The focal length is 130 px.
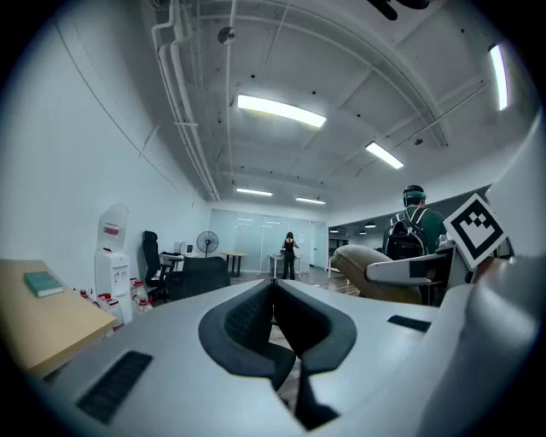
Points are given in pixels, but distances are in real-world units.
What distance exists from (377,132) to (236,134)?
3836mm

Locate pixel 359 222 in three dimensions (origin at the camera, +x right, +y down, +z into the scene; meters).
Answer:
(3.846, 0.255, 5.212)

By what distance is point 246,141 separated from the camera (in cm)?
338.1

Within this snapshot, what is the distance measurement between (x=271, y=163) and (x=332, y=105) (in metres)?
2.697

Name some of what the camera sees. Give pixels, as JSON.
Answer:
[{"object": "backpack", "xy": [415, 225]}]

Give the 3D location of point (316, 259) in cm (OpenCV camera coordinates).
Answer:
(210.3, 212.6, 601.0)

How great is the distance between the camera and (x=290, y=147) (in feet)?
11.871

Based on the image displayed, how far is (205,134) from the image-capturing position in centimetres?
287.9

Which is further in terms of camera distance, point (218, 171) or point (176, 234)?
point (218, 171)

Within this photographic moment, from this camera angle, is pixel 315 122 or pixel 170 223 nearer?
pixel 315 122

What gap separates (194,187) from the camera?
363.2cm

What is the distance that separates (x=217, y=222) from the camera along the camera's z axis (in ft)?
16.802

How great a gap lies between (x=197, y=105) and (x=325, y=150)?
11.875 feet

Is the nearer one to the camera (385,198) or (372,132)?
(372,132)

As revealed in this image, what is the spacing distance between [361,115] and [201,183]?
5.198m

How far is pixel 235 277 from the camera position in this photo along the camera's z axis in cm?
388.7

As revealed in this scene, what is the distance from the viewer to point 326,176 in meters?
4.983

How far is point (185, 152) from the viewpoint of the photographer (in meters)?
2.635
